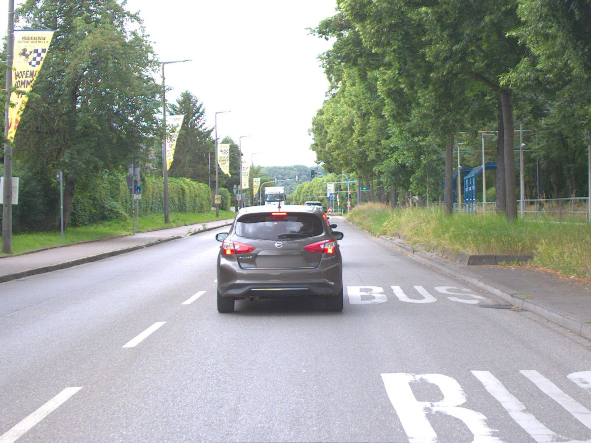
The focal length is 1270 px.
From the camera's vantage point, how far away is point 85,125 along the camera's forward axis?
2225 inches

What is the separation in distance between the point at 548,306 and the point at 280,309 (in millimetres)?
3816

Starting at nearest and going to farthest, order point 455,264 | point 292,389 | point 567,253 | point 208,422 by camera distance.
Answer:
point 208,422, point 292,389, point 567,253, point 455,264

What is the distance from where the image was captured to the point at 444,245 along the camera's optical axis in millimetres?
36795

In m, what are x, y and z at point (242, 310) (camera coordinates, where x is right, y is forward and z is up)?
(-0.74, 17.94, -1.26)

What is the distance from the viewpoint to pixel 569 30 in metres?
20.5

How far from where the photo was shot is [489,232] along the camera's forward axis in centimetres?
2941

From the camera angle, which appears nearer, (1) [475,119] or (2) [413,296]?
(2) [413,296]

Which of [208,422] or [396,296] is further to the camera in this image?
[396,296]

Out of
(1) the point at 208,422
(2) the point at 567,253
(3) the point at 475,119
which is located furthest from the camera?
(3) the point at 475,119

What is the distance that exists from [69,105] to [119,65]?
5549mm

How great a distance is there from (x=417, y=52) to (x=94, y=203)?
4192cm

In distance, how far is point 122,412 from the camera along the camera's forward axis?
9.35 meters

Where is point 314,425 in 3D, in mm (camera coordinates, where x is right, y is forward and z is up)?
(132, 8778, -1403)

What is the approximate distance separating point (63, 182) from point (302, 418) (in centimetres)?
5320

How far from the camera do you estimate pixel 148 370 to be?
11.7m

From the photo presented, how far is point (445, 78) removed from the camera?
35.7 metres

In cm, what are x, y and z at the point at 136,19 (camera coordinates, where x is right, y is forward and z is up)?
(-717, 5694, 906)

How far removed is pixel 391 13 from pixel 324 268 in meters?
10.7

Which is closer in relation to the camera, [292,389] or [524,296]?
[292,389]

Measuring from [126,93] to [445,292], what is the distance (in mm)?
35085

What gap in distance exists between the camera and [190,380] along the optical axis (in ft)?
36.4

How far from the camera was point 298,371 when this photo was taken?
38.0 ft
